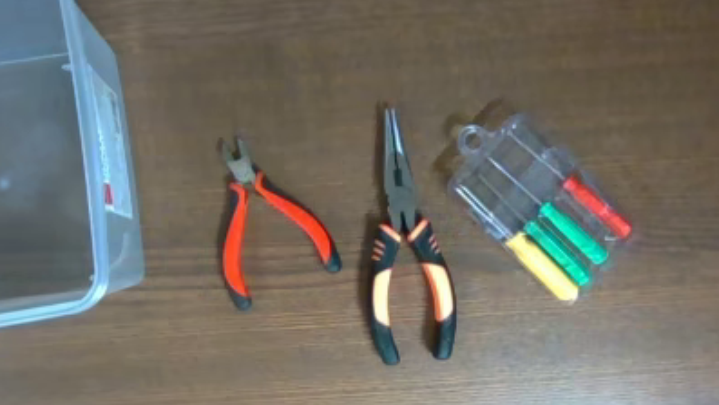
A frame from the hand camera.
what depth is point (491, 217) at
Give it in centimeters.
Approximately 39 cm.
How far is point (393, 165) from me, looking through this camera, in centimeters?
Its depth is about 39 cm.
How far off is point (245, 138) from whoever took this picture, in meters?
0.40 m.
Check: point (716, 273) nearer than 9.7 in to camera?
Nope
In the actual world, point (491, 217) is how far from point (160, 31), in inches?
I get 10 in.
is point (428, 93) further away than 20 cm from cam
Yep
